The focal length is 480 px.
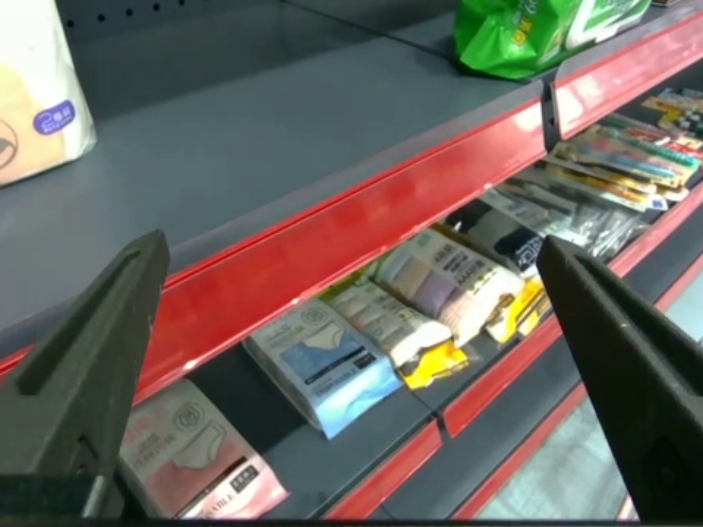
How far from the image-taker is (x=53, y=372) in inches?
3.23

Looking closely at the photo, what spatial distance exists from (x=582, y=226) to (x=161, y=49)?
0.70 m

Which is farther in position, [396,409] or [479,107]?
[396,409]

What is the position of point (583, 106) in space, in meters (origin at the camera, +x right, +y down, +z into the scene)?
(0.167, -0.114, 0.360)

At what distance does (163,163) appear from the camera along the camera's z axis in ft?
0.83

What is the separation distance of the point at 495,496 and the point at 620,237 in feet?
1.95

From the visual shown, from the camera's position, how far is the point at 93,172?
0.25 metres

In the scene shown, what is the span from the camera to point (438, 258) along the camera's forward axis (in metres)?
0.73

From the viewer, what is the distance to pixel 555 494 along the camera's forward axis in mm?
1055

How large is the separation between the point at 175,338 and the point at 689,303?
5.746 feet

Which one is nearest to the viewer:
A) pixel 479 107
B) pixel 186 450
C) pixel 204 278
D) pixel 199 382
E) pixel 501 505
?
pixel 204 278

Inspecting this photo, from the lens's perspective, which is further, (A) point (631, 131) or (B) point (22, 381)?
(A) point (631, 131)

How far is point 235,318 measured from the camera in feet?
0.70

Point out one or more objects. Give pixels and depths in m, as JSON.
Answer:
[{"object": "red-edged grey shelf", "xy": [290, 132], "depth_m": 0.278}]

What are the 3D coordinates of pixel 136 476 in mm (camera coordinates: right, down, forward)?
(-238, 237, 509)

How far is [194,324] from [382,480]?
45.0cm

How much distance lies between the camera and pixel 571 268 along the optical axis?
4.62 inches

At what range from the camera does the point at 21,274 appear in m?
0.20
